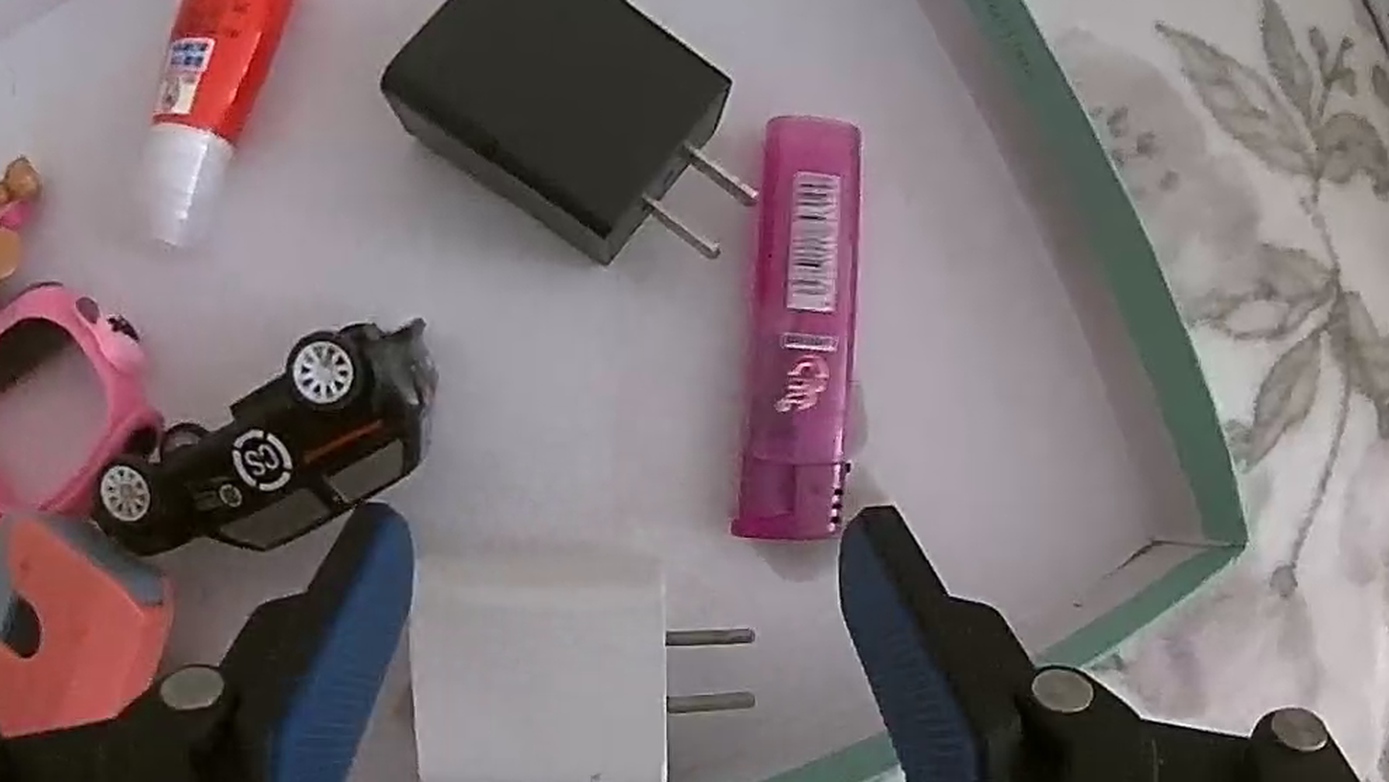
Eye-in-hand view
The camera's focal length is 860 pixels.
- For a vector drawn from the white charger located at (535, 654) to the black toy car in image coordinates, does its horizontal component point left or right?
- left
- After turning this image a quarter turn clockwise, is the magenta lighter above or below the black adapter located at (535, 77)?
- below
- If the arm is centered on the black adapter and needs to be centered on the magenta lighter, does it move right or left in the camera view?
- right
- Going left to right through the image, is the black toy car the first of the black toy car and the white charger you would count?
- yes
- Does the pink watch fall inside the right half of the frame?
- no
